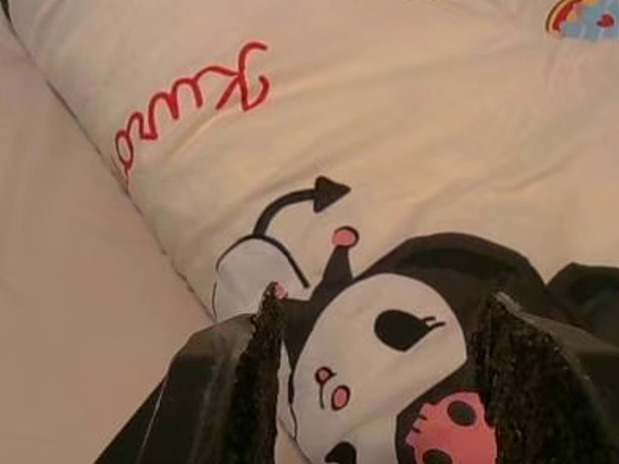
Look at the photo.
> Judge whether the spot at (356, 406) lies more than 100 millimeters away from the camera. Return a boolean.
true
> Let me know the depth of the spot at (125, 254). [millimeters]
377 millimeters
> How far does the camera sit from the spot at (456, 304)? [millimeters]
255 millimeters
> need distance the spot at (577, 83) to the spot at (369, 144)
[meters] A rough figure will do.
0.11 meters
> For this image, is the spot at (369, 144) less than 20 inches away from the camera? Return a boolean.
true
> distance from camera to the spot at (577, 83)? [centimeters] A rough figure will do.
32 centimeters
